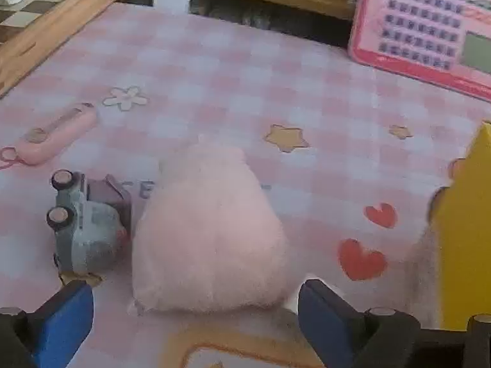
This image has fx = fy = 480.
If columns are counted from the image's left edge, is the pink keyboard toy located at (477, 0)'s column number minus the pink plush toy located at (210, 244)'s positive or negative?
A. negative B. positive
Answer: B
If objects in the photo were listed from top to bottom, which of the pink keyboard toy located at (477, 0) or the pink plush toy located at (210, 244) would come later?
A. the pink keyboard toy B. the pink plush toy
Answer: B
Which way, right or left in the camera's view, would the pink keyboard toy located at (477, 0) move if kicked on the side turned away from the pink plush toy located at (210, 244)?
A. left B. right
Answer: A
